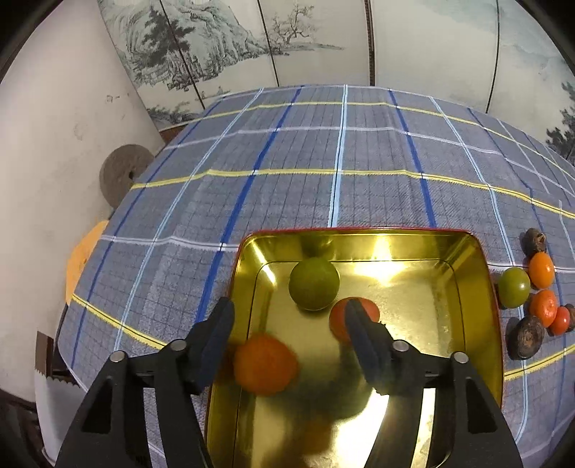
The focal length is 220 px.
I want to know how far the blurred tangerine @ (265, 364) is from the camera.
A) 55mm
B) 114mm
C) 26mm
B
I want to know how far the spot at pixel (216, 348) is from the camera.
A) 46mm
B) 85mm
B
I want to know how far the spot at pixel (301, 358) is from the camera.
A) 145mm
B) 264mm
A
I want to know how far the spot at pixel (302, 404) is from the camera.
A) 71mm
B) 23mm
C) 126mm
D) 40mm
C
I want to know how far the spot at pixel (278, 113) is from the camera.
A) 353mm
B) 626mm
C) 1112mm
A
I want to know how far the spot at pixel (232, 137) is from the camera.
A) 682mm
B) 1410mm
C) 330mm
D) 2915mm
C
